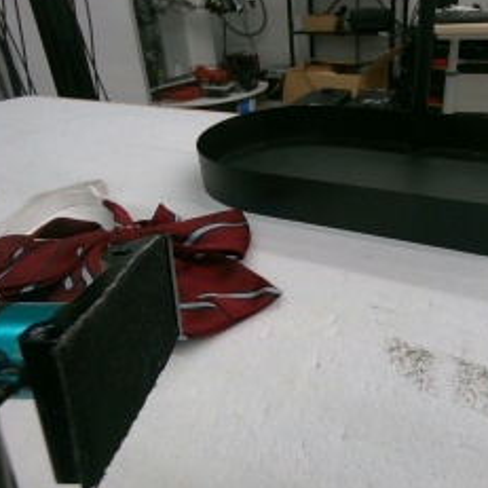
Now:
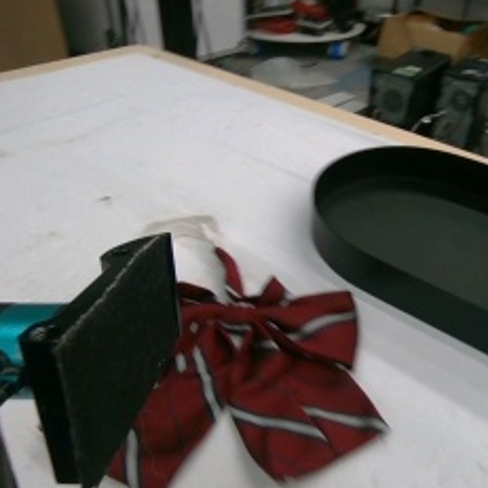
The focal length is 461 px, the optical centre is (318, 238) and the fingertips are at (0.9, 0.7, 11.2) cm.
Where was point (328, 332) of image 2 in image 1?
[219, 233]
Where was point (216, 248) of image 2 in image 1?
[104, 200]
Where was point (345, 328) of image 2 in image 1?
[236, 231]
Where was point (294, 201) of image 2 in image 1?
[186, 167]
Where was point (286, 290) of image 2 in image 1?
[174, 214]
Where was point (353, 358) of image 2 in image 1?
[246, 253]
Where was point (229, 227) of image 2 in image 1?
[120, 192]
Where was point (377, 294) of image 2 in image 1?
[266, 213]
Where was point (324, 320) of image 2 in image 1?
[214, 225]
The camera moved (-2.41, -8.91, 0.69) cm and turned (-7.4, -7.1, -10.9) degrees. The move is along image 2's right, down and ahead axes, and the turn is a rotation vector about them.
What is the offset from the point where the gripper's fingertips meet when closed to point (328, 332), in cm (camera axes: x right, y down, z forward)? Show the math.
Match in image 1: (219, 233)
Lens distortion: small
Without the rotation = (219, 233) rotated by (7.4, 7.1, 10.9) degrees = (285, 161)
Disparity in y = 161 − 332 = -171 px
Pixels from centre = 161 − 238 = -77 px
Depth = (focal length × move down − pixels from centre × move ahead) ÷ disparity = (461 × (-8.91) − (-77) × 0.69) ÷ (-171) = (-4107.51 − (-53.13)) ÷ (-171) = -4054.38 ÷ (-171) = 23.7 cm
Right of the camera = (x − centre x) × depth ÷ focal length = (328 − 318) × 23.7 ÷ 461 = 0.5 cm
Down from the camera = (y − centre y) × depth ÷ focal length = (332 − 238) × 23.7 ÷ 461 = 4.8 cm
Offset = (right, down, depth) − fingertips = (0.5, 4.8, 23.7) − (0.9, 0.7, 11.2) = (-0.4, 4.1, 12.5) cm
Between the fingers? no
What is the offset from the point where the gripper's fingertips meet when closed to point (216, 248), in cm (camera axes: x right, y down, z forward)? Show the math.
Match in image 1: (104, 200)
Lens distortion: small
Without the rotation = (104, 200) rotated by (7.4, 7.1, 10.9) degrees = (182, 109)
Disparity in y = 109 − 248 = -139 px
Pixels from centre = 109 − 238 = -129 px
Depth = (focal length × move down − pixels from centre × move ahead) ÷ disparity = (461 × (-8.91) − (-129) × 0.69) ÷ (-139) = (-4107.51 − (-89.01)) ÷ (-139) = -4018.5 ÷ (-139) = 28.9 cm
Right of the camera = (x − centre x) × depth ÷ focal length = (216 − 318) × 28.9 ÷ 461 = -6.4 cm
Down from the camera = (y − centre y) × depth ÷ focal length = (248 − 238) × 28.9 ÷ 461 = 0.6 cm
Offset = (right, down, depth) − fingertips = (-6.4, 0.6, 28.9) − (0.9, 0.7, 11.2) = (-7.3, -0.1, 17.7) cm
Between the fingers? no
